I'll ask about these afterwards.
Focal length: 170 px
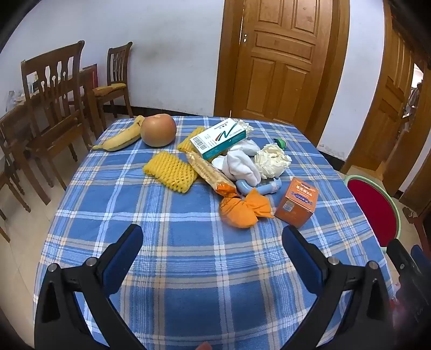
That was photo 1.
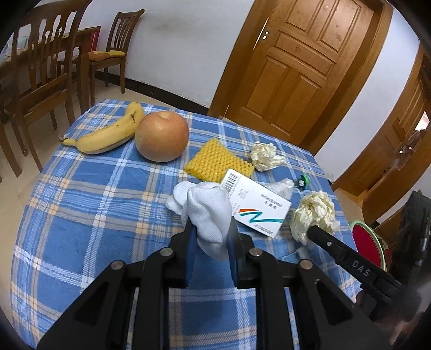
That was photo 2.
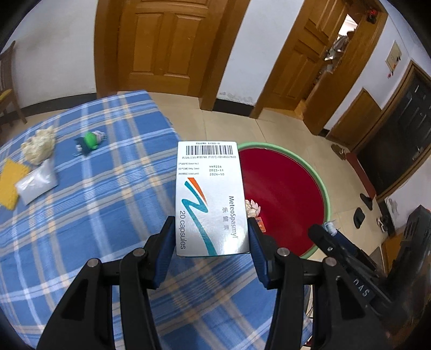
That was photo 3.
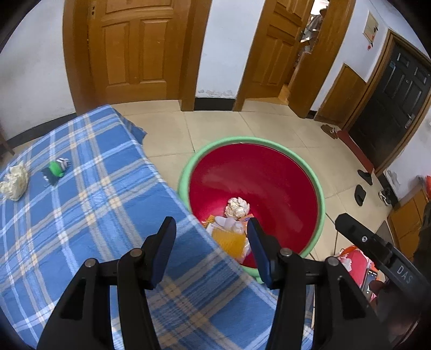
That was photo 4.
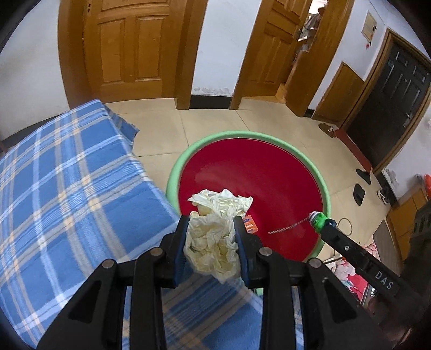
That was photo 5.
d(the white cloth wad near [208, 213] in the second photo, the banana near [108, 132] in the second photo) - 175 millimetres.
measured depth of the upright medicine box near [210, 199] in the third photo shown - 112 millimetres.
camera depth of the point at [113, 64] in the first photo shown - 1233 millimetres.
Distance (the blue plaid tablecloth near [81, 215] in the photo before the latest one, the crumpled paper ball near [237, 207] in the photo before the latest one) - 364 millimetres.
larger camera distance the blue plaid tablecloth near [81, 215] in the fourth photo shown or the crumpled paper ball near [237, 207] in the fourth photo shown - The crumpled paper ball.
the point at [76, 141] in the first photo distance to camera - 1308 millimetres.
